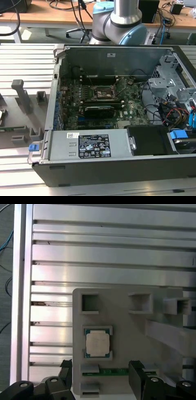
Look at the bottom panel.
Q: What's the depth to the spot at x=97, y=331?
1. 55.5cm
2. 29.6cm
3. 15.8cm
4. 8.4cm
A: 2
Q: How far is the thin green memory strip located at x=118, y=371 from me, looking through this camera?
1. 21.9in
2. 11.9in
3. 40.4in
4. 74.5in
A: 2
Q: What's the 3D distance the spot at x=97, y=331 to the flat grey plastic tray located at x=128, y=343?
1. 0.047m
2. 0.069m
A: 2
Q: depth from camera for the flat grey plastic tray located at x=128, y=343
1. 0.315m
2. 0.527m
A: 1
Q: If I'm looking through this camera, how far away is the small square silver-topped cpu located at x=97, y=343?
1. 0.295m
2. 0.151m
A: 1
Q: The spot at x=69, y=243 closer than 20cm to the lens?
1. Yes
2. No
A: 2
